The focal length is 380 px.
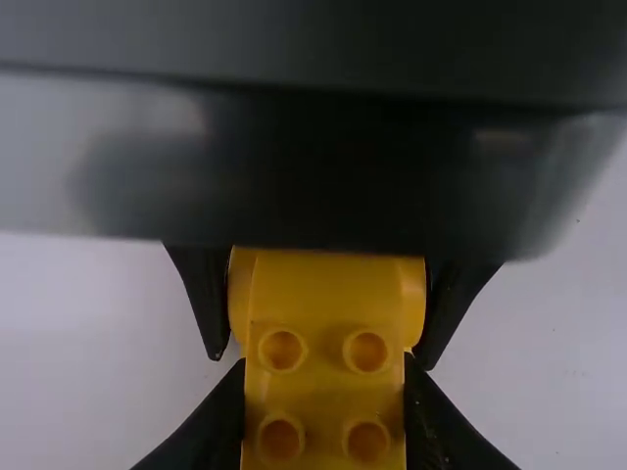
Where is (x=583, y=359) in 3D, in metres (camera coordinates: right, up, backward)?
(0.089, -0.041, -0.129)

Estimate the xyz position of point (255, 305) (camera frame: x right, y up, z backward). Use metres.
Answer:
(-0.014, -0.014, -0.080)

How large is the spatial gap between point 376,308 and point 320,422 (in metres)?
0.025

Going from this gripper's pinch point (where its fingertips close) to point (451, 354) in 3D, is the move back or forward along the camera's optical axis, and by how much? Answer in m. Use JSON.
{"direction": "forward", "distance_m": 0.035}

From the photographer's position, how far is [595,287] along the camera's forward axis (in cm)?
13.4

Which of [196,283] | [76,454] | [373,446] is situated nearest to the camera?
[373,446]

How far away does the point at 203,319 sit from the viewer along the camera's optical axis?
10.5 cm

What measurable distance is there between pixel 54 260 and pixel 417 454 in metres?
0.138

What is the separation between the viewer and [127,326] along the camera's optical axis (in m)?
0.134

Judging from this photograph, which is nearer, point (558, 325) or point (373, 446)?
point (373, 446)

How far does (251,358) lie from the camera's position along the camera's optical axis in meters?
0.076

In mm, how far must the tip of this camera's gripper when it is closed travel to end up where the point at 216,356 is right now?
39

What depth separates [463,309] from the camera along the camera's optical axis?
0.100 meters

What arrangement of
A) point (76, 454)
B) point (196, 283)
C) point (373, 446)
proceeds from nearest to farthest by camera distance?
1. point (373, 446)
2. point (196, 283)
3. point (76, 454)

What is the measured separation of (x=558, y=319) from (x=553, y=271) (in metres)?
0.017

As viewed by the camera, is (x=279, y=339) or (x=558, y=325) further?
(x=558, y=325)

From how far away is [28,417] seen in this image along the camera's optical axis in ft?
0.421

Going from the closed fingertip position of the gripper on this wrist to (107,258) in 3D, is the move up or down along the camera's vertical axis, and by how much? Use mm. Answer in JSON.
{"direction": "up", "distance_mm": 27}

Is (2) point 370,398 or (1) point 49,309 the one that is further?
(1) point 49,309

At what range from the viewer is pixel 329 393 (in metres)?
0.074

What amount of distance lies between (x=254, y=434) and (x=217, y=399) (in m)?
0.011

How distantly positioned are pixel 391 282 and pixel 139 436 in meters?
0.104

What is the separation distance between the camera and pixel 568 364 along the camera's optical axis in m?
0.129

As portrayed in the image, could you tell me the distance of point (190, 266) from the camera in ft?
0.308

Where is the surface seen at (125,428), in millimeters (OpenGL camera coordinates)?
(-66, -64, -127)

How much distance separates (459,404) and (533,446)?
27mm

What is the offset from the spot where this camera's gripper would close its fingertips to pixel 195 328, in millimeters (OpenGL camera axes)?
(-45, 3, -38)
